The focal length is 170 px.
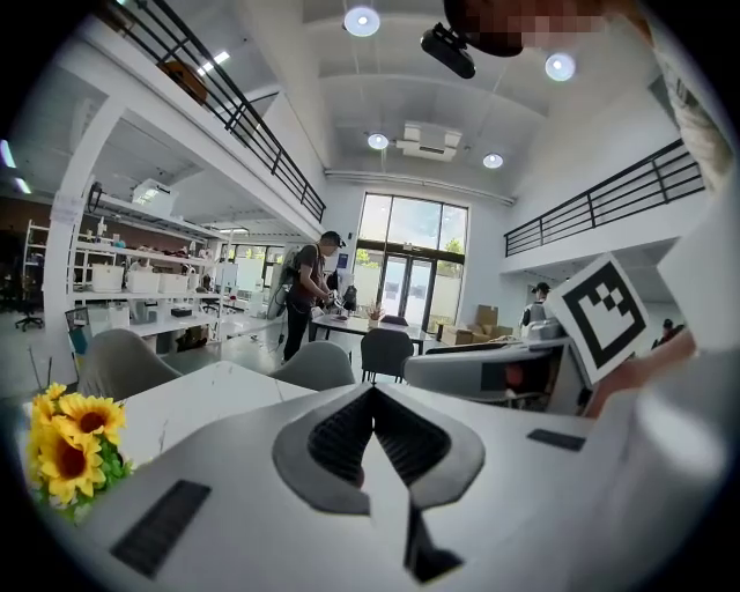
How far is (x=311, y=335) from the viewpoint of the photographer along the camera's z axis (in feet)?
5.412

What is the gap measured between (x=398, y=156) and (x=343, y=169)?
69.14 inches

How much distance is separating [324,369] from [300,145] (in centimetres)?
500.3

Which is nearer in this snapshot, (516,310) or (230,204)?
(230,204)

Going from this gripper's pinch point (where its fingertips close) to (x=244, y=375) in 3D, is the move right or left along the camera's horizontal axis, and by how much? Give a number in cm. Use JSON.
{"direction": "left", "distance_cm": 43.4}

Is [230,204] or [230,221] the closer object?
[230,204]

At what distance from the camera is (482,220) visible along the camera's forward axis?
461.3 centimetres

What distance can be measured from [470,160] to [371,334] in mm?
5809

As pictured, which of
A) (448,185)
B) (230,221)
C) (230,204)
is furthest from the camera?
(448,185)

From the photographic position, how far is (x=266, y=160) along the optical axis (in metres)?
2.470

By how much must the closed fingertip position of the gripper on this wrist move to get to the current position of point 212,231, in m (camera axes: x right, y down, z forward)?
(-2.073, -0.892, 1.630)

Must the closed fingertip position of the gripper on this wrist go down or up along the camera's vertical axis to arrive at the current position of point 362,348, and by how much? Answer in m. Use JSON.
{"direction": "down", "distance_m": 0.395}

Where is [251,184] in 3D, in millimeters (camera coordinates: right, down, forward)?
(-1833, -1719, 2111)

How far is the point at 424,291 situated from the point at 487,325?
2.062 meters

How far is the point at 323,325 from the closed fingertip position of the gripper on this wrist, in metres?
1.558

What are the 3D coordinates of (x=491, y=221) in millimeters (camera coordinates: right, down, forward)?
(3755, -2326, 4568)

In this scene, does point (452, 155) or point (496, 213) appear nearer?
point (452, 155)

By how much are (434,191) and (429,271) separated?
252.4 centimetres

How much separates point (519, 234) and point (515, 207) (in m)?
0.935

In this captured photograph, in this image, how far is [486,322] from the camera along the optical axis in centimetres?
456.1

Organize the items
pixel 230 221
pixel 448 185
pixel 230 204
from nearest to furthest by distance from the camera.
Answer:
pixel 230 204, pixel 230 221, pixel 448 185

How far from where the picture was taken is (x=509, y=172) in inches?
149.81

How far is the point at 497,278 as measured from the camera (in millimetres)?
4590

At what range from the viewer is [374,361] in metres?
1.443

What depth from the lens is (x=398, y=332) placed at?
4.566 feet

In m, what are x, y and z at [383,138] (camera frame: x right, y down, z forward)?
(0.302, -3.882, 3.428)

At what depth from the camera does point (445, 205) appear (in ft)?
16.101
